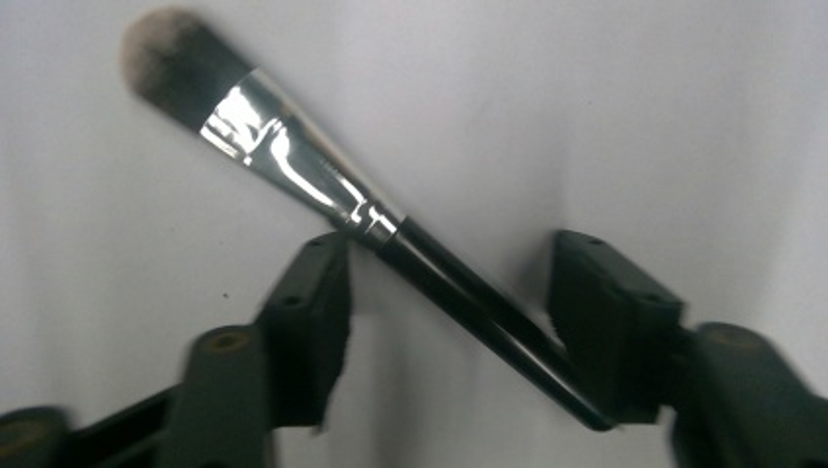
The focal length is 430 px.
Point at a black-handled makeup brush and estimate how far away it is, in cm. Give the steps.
Position in the image: (188, 73)
Edge pixels: (130, 27), (559, 349)
Size in pixels = √((559 - 130)² + (349 - 27)²) = 536 px
Real size ≈ 11.9 cm
Distance = focal length × real size / size in pixels = 430 × 11.9 / 536 = 9.5 cm
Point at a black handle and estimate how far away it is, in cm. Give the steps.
Position in the image: (413, 252)
Edge pixels: (393, 236), (587, 397)
Size in pixels = √((587 - 393)² + (397 - 236)²) = 252 px
Real size ≈ 5.7 cm
Distance = focal length × real size / size in pixels = 430 × 5.7 / 252 = 9.7 cm
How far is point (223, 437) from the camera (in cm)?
4.5
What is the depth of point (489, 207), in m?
0.102
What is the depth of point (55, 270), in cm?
10.6
